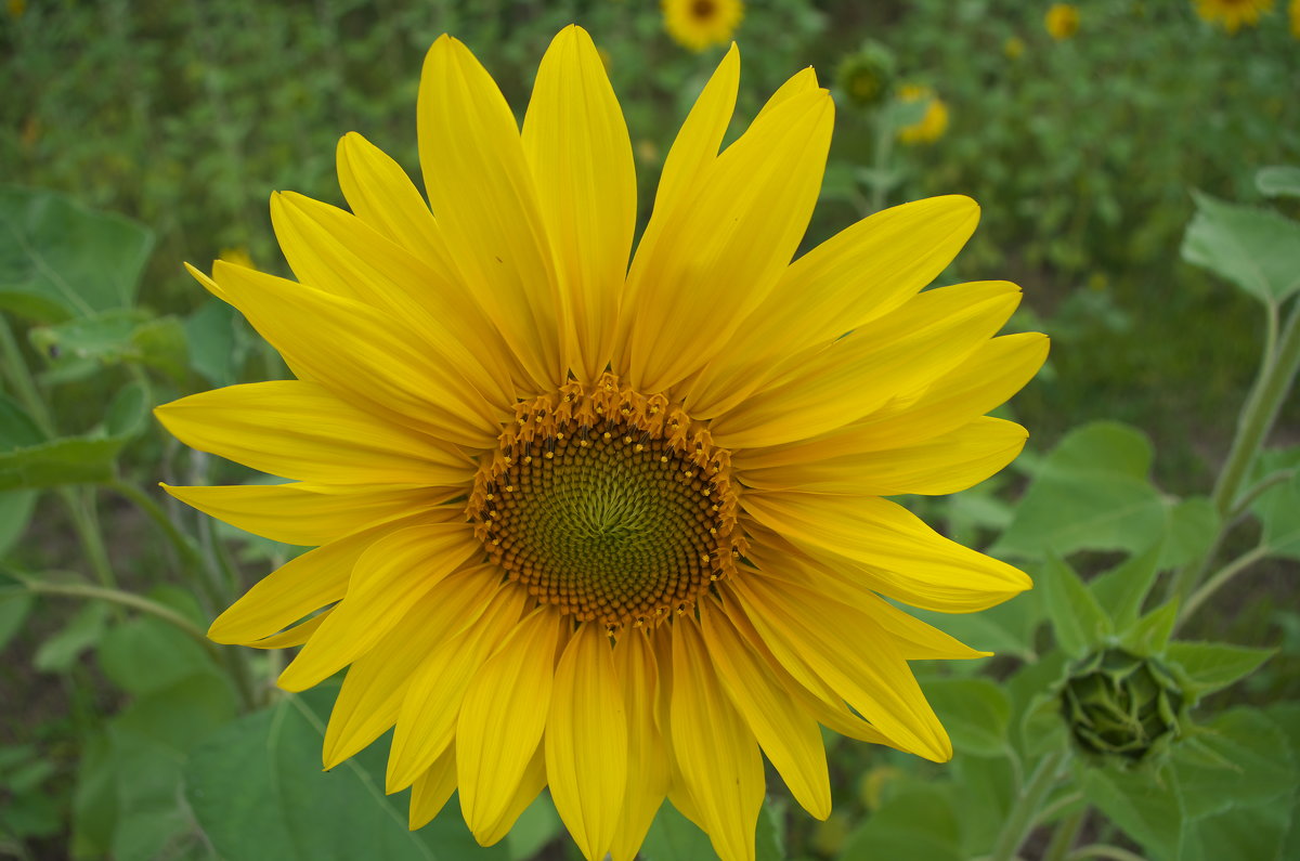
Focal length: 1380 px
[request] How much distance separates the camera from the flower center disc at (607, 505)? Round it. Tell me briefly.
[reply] The flower center disc at (607, 505) lies at roughly 0.32 m from the camera.
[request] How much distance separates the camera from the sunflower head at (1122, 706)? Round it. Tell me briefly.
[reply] The sunflower head at (1122, 706) lies at roughly 0.32 m from the camera.
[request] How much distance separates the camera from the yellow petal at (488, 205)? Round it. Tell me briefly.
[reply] The yellow petal at (488, 205) lies at roughly 0.27 m from the camera.
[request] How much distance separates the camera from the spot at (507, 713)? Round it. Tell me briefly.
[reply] The spot at (507, 713) lies at roughly 0.29 m from the camera.
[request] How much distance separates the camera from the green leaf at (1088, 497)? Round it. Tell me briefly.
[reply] The green leaf at (1088, 497) lies at roughly 0.41 m from the camera.
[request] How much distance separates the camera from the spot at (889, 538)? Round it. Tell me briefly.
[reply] The spot at (889, 538) lies at roughly 0.28 m from the camera.
